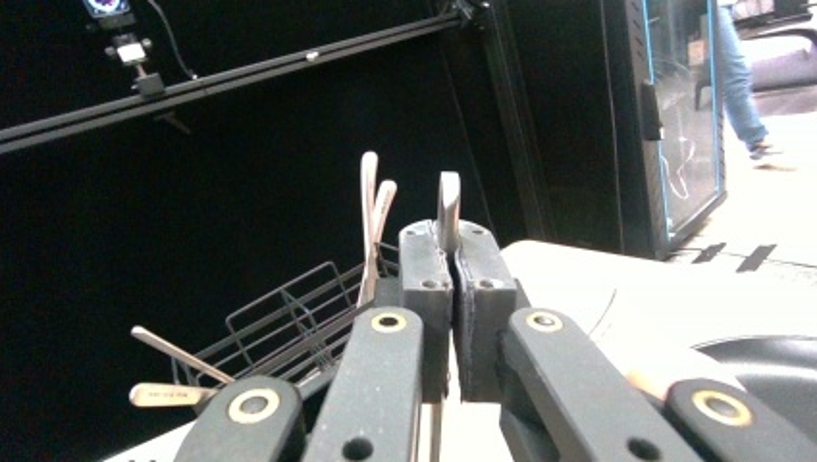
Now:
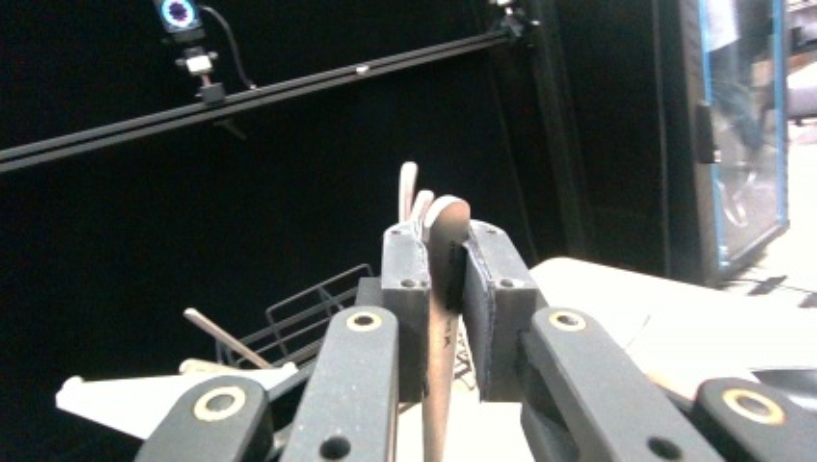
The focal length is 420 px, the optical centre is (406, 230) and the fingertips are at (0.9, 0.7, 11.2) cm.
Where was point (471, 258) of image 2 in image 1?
[455, 259]
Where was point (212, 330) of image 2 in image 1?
[165, 346]
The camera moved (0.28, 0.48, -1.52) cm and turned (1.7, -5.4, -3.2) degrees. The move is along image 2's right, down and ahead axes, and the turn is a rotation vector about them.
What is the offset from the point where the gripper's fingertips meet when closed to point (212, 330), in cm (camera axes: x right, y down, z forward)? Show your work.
In image 1: (165, 346)
Lens distortion: small
With the camera's turn undone = (165, 346) rotated by (-1.7, 5.4, 3.2) degrees = (207, 342)
Parallax in y = 342 - 330 = 12 px
Pixels from centre = 342 - 230 = 112 px
Depth = (focal length * move down - pixels from centre * move ahead) / parallax = (420 * 0.48 - 112 * (-1.52)) / 12 = (201.6 - (-170.24)) / 12 = 371.84 / 12 = 31.0 cm
Right of the camera = (x - centre x) * depth / focal length = (212 - 406) * 31.0 / 420 = -14.3 cm
Down from the camera = (y - centre y) * depth / focal length = (330 - 230) * 31.0 / 420 = 7.4 cm
From the fingertips = (right, down, depth) - fingertips = (-14.3, 7.4, 31.0) - (0.9, 0.7, 11.2) = (-15.2, 6.7, 19.8) cm
Between the fingers? no
